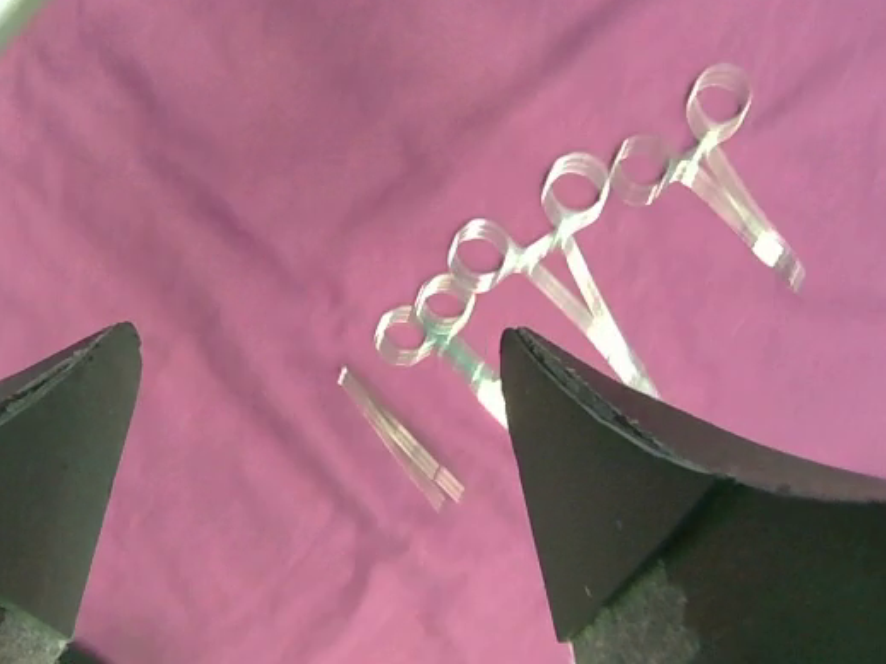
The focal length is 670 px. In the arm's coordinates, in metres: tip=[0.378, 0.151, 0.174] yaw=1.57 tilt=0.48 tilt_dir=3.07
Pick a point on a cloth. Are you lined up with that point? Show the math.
Cloth: pixel (332, 53)
Where the gripper would land: (325, 160)
Gap right in the image ≈ 0.003 m
Gap up in the image ≈ 0.045 m
Image right, in the arm's axes = (cos(yaw), sin(yaw)) = (cos(1.57), sin(1.57)) = (0.001, 1.000)
Image up, in the arm's axes = (-sin(yaw), cos(yaw)) = (-1.000, 0.001)
Move = gap right × image right + gap up × image up = 0.003 × (0.001, 1.000) + 0.045 × (-1.000, 0.001) = (-0.045, 0.003) m
Goal = tip + move = (0.378, 0.151) + (-0.045, 0.003) = (0.333, 0.154) m
Distance to move = √((-0.045)² + 0.003²) = 0.045 m
Lined up (within 0.02 m)? 0.045 ≥ 0.02, so no
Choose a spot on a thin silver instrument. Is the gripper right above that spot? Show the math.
Thin silver instrument: pixel (717, 186)
Where the gripper would land: (325, 160)
Gap right in the image ≈ 0.178 m
Gap up in the image ≈ -0.012 m
Image right, in the arm's axes = (cos(yaw), sin(yaw)) = (cos(1.57), sin(1.57)) = (0.001, 1.000)
Image up, in the arm's axes = (-sin(yaw), cos(yaw)) = (-1.000, 0.001)
Move = gap right × image right + gap up × image up = 0.178 × (0.001, 1.000) + (-0.012) × (-1.000, 0.001) = (0.012, 0.178) m
Goal = tip + move = (0.378, 0.151) + (0.012, 0.178) = (0.390, 0.329) m
Distance to move = √(0.012² + 0.178²) = 0.178 m
Lined up (within 0.02 m)? 0.178 ≥ 0.02, so no
